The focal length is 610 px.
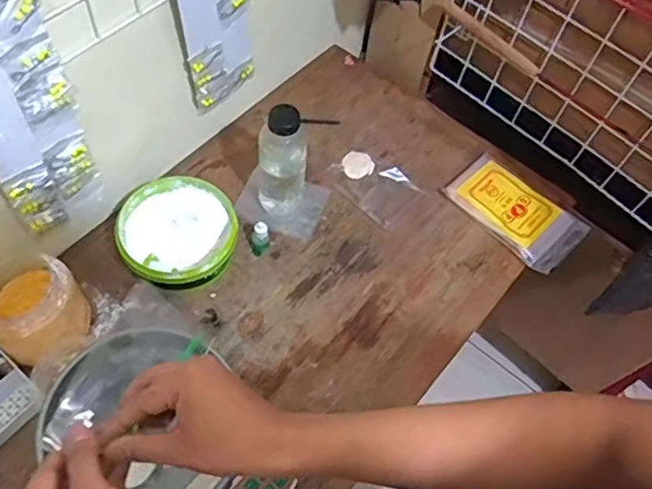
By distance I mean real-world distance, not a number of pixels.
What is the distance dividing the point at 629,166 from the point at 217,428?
0.752 meters

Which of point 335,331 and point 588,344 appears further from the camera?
point 588,344

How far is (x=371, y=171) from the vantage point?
0.950 metres

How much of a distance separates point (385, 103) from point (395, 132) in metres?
0.061

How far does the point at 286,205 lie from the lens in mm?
894

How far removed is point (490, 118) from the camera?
1.058 m

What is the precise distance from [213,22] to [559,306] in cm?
83.9

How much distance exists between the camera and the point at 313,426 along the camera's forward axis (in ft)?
1.450

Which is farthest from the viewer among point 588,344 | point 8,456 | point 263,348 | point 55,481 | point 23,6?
point 588,344

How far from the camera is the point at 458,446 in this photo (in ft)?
1.424

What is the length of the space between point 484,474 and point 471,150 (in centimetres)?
65.1

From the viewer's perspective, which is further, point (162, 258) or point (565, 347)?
point (565, 347)

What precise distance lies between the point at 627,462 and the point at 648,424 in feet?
0.093

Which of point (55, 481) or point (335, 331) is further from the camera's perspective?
point (335, 331)

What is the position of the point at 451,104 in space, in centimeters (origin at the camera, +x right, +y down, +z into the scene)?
(22.4, -25.2, 109.9)

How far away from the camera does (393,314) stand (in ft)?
2.712

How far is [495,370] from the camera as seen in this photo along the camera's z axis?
157.1 cm

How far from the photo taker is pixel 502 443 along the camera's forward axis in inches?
16.82

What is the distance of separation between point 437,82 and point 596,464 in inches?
31.99

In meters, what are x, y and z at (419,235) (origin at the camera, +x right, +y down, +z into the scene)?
(0.137, -0.013, 0.897)

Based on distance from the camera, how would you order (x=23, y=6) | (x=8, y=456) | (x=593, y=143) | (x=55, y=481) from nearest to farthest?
(x=55, y=481)
(x=23, y=6)
(x=8, y=456)
(x=593, y=143)

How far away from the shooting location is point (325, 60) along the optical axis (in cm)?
104.4

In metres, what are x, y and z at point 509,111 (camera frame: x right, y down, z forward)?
(0.303, -0.221, 1.018)
